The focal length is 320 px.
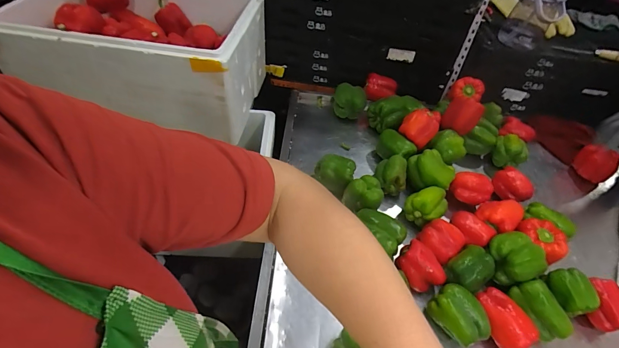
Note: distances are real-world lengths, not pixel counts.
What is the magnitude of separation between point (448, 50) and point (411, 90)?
164mm

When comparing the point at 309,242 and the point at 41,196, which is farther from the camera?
the point at 309,242

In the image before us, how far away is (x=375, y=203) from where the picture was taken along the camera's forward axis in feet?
2.241

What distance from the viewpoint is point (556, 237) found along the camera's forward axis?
0.665 meters

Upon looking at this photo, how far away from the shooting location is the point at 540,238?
26.30 inches

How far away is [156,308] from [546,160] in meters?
1.121

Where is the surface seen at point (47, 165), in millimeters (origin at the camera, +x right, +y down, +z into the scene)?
(-146, -5, 178)

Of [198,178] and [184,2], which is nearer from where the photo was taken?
[198,178]

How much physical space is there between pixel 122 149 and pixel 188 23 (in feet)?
2.907

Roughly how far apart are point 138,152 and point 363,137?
2.607 ft

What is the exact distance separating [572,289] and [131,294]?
2.407ft

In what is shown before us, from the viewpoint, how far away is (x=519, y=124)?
2.993 feet

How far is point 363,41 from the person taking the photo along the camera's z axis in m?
0.967

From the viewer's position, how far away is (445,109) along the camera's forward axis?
3.007 feet

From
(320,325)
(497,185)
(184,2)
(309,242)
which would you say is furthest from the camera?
(184,2)

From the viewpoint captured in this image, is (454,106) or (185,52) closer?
(185,52)

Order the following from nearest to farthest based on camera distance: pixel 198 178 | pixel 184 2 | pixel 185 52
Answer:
1. pixel 198 178
2. pixel 185 52
3. pixel 184 2

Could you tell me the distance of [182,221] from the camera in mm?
235

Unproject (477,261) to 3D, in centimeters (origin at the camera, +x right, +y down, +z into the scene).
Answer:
(32.7, 16.9, 61.9)

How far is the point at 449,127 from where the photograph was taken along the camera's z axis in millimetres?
891

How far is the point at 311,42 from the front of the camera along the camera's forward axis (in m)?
1.011

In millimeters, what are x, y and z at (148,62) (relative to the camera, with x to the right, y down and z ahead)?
(-337, -233, 669)

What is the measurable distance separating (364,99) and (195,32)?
533 millimetres
